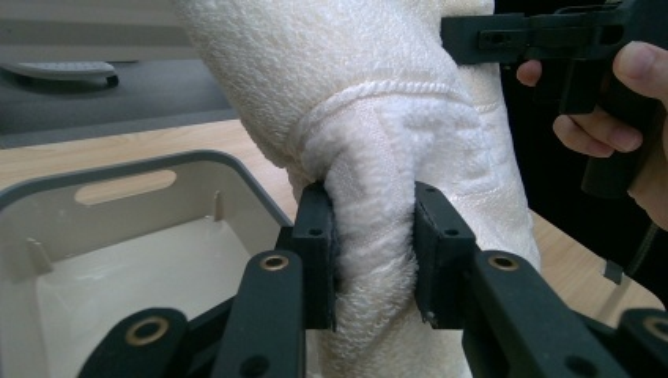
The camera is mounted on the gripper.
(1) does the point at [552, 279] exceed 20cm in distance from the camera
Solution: yes
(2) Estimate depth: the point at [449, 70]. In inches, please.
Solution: 5.5in
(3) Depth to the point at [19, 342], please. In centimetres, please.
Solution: 21.2cm
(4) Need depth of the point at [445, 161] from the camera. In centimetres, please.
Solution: 12.8cm
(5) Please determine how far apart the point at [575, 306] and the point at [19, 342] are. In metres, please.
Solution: 0.529m
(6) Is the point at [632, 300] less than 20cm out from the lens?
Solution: no
